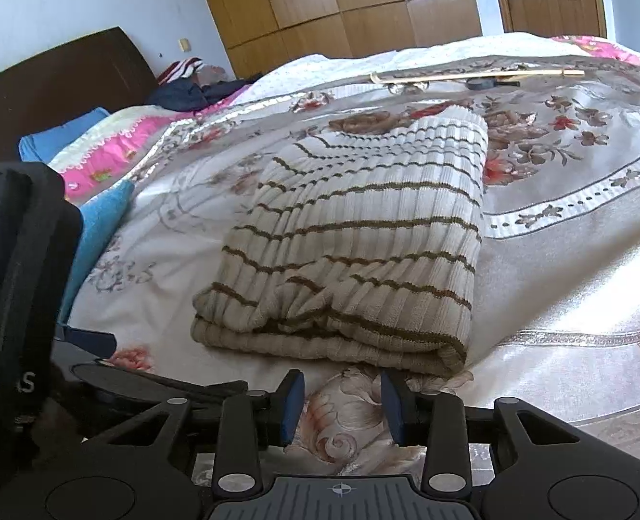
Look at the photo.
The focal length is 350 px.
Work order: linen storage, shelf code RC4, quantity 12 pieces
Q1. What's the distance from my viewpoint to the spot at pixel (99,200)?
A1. That's 0.487 m.

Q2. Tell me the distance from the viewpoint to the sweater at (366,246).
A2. Roughly 0.220 m.

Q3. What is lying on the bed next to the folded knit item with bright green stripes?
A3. The stripes on the folded knit item are brown, not green, and a thin pale stick lies on the bed beyond it.

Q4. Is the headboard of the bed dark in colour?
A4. Yes, it's dark brown.

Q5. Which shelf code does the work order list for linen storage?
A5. The shelf code listed is RC4.

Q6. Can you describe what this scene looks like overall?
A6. A folded, ribbed knit garment in cream with brown stripes lies on a bed with a shiny, floral-patterned cover. Black gripper jaws reach in from the bottom of the view, and a dark headboard, some blue and pink bedding and a thin pale stick are visible farther back. Wooden panels and a pale wall are in the background.

